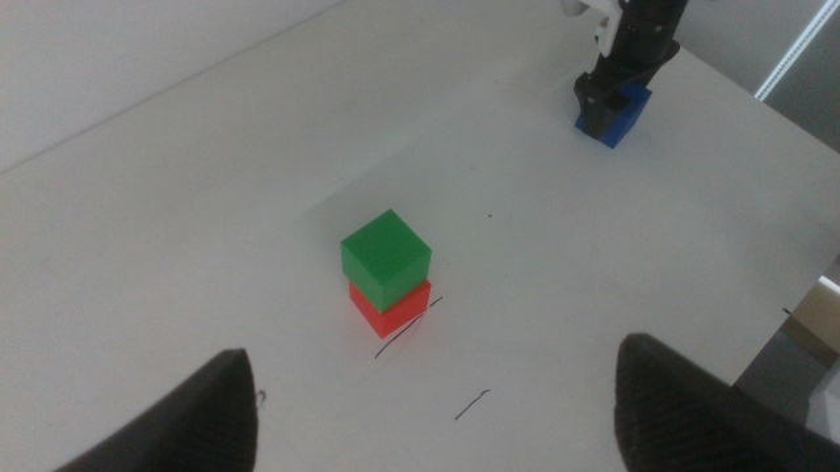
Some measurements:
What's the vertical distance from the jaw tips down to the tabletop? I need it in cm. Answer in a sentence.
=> The tips are 37.3 cm up.
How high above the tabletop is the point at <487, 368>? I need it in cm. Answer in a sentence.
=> It's 0.0 cm up.
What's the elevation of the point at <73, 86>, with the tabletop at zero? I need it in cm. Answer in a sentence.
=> Its height is 5.8 cm.
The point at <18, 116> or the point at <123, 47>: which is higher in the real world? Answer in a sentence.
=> The point at <123, 47> is higher.
